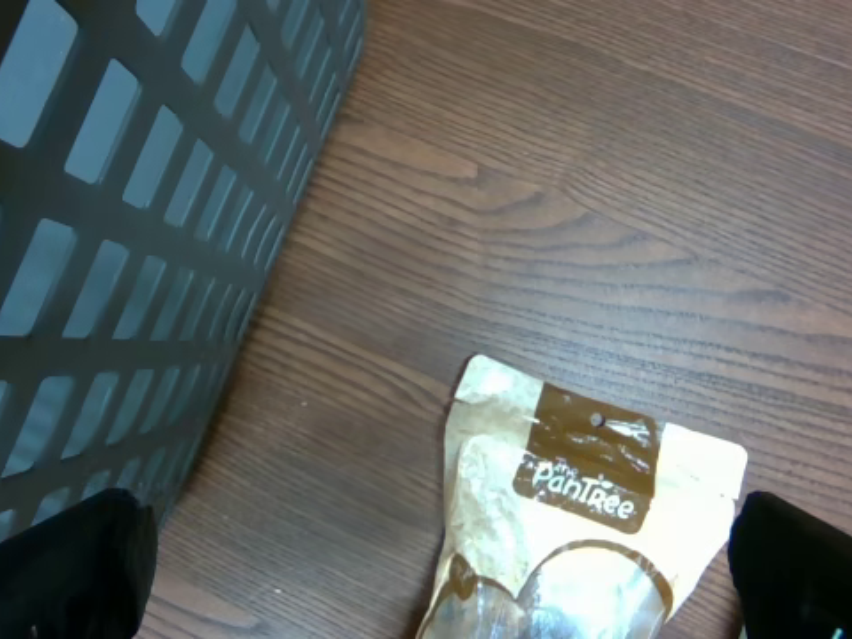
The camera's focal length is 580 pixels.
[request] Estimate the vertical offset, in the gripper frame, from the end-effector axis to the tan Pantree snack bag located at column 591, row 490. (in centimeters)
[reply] Go 13.9 cm down.
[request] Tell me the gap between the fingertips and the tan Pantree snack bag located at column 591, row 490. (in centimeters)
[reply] Around 22.9 cm, I'd say.
